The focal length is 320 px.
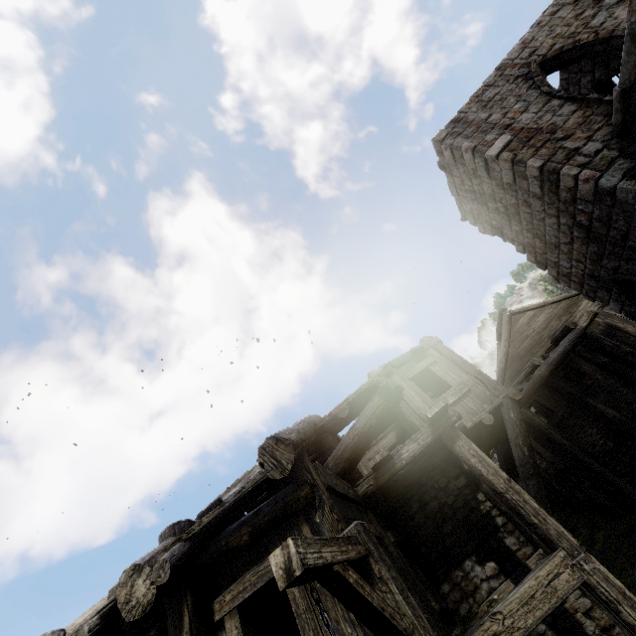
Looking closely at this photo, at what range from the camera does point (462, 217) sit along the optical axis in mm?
13211

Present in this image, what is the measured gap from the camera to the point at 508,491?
568cm

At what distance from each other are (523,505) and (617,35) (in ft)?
37.8

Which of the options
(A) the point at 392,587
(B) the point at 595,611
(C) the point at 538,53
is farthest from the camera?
(C) the point at 538,53

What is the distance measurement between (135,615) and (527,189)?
12058 mm

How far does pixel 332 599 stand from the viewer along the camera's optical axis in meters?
3.80

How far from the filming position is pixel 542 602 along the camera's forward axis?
4.73 meters

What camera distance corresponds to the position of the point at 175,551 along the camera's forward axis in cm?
398

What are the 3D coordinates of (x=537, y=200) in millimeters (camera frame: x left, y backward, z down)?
(-6282, -9117, -3376)

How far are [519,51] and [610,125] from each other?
14.8ft

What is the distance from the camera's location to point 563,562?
192 inches

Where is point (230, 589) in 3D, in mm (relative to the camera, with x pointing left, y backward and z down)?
(1169, -4227, 3612)

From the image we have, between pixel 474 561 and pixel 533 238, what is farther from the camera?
pixel 533 238

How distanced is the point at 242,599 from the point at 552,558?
15.4ft

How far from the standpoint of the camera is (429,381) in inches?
464

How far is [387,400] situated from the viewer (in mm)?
7379

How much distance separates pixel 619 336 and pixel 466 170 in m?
12.0

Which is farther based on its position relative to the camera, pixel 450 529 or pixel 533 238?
pixel 533 238

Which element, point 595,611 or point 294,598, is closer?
point 294,598

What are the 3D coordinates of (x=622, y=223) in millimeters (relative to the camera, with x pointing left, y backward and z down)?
(-7262, -7582, -2263)

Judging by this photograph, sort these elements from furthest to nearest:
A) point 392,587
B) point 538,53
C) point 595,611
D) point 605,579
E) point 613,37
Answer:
point 538,53
point 613,37
point 595,611
point 605,579
point 392,587

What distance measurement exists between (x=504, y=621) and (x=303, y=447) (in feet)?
12.8

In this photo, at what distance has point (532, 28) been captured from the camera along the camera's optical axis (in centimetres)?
987
